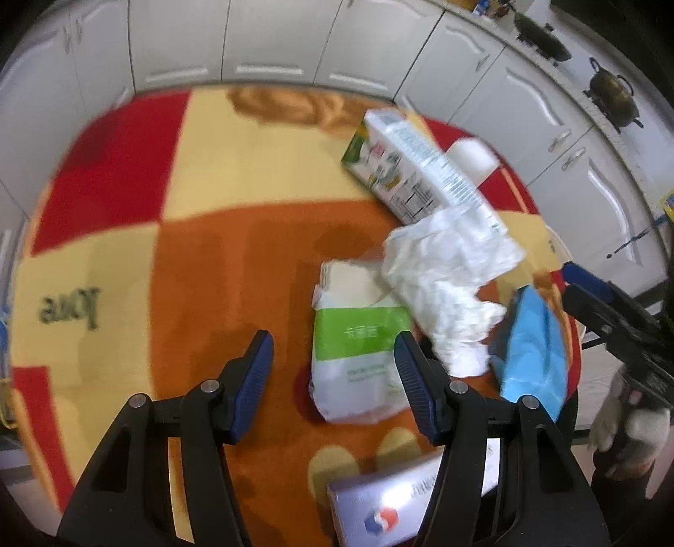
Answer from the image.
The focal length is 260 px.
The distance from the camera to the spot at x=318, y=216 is 17 centimetres.
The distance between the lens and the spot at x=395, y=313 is 13 centimetres.
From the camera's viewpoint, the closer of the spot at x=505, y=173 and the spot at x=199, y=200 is the spot at x=199, y=200.
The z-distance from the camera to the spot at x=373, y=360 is 12 centimetres.
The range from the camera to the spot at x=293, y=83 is 103 centimetres.
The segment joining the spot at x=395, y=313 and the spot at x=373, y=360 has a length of 3 centimetres.
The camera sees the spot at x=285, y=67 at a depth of 93 centimetres.
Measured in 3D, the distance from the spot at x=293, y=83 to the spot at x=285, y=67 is 11 centimetres.
